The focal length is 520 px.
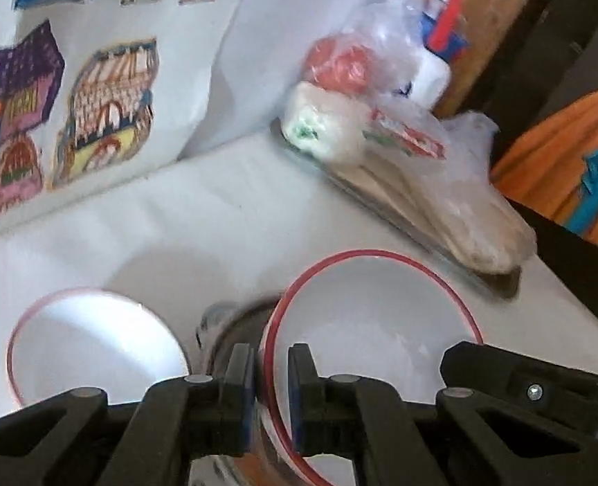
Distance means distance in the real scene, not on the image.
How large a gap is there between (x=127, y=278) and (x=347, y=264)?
0.195m

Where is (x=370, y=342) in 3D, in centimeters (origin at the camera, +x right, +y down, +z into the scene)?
(2.5, 3.5, 17.9)

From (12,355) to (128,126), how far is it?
19.0 cm

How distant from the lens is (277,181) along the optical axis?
483mm

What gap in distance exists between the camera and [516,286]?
523 mm

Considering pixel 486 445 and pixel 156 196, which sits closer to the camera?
pixel 486 445

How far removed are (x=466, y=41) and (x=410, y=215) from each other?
26.4 cm

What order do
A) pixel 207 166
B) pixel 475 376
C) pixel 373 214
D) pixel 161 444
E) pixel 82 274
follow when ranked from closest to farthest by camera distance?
pixel 161 444, pixel 475 376, pixel 82 274, pixel 207 166, pixel 373 214

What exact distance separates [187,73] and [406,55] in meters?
0.260

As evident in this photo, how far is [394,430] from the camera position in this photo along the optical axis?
0.083 meters

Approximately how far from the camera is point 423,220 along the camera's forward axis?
508 millimetres

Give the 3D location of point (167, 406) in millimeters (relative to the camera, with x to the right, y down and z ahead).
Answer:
(-24, 30, 91)

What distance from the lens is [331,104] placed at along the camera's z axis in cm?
50.1

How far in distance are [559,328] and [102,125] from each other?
0.508 meters

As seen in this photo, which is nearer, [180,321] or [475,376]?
[475,376]

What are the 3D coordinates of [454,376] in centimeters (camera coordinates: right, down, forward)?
(5.7, 4.9, 17.9)

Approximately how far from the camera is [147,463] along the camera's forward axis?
7.0cm

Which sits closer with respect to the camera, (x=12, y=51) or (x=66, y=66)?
(x=12, y=51)

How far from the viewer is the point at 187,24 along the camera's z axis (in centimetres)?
32.7

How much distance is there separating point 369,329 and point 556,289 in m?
0.516

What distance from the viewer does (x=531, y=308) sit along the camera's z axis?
1.749 ft

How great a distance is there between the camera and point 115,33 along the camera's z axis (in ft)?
0.901

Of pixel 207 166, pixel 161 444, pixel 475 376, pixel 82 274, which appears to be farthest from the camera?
pixel 207 166
